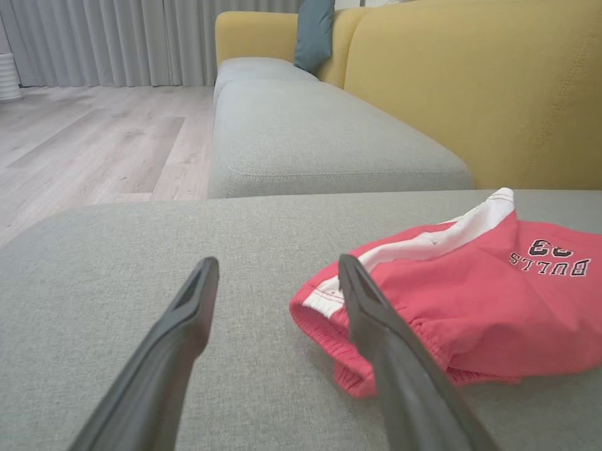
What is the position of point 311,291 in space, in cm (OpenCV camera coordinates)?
(0.6, 4.2, 19.5)

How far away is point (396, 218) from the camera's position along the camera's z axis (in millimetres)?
372

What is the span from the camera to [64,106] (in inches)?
90.55

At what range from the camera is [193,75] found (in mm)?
3302

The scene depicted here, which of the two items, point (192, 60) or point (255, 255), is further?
point (192, 60)

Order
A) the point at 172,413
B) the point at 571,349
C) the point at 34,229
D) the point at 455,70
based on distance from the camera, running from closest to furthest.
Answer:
the point at 172,413 → the point at 571,349 → the point at 34,229 → the point at 455,70

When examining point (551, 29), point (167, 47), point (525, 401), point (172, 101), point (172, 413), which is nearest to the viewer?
point (172, 413)

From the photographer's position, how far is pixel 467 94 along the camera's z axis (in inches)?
29.75

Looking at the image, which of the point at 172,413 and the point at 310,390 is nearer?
the point at 172,413

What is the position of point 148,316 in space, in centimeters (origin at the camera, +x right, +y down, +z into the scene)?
(-11.6, 7.0, 22.1)

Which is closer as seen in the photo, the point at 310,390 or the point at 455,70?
the point at 310,390

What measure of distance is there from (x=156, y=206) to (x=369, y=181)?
1.298 ft

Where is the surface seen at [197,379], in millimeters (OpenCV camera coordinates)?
(-65, 97, 183)

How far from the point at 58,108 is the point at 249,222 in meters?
2.810

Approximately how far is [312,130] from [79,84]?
3.584 m

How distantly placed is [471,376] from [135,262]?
0.909 ft

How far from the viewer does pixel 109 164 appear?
1388 mm

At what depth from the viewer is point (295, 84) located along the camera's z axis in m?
1.288

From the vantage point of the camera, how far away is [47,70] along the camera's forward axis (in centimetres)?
294.1

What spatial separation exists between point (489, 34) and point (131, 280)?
0.855 metres

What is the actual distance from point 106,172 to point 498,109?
1.425m

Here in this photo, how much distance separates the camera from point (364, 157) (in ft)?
2.094

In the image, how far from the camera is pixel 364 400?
182 mm
